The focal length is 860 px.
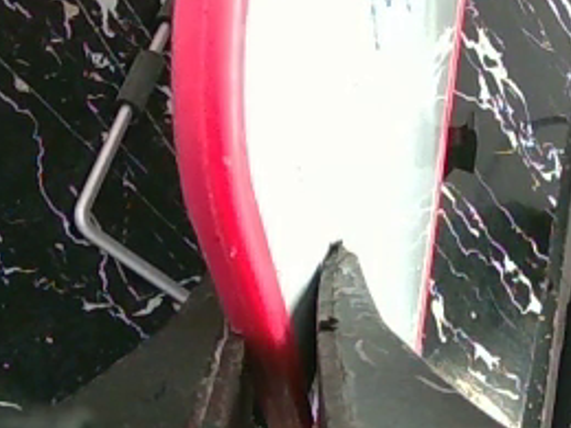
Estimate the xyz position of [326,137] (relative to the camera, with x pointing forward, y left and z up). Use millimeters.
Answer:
(135, -6, 12)

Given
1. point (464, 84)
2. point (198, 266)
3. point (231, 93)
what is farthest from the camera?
point (464, 84)

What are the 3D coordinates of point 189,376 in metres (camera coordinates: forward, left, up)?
(0.096, 0.011, -0.018)

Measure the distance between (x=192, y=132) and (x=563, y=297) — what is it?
462mm

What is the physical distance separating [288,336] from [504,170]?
416 mm

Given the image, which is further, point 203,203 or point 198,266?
point 198,266

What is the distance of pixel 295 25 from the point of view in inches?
4.34

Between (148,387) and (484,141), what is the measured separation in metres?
0.42

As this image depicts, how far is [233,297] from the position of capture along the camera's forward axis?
0.323 feet

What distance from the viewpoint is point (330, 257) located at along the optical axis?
0.453ft

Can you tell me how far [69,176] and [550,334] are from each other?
0.31 meters

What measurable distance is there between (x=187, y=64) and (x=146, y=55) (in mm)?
248

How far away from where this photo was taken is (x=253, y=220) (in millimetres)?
91

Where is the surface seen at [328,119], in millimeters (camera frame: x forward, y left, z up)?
(136, -7, 15)

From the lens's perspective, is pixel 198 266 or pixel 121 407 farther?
pixel 198 266

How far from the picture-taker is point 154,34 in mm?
328

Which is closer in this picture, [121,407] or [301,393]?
[121,407]

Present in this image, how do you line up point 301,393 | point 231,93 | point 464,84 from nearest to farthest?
point 231,93, point 301,393, point 464,84

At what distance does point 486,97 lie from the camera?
512 mm

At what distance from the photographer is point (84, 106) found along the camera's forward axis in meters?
0.29

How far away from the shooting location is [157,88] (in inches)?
12.61

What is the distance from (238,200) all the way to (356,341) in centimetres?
3.2

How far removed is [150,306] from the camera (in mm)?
291
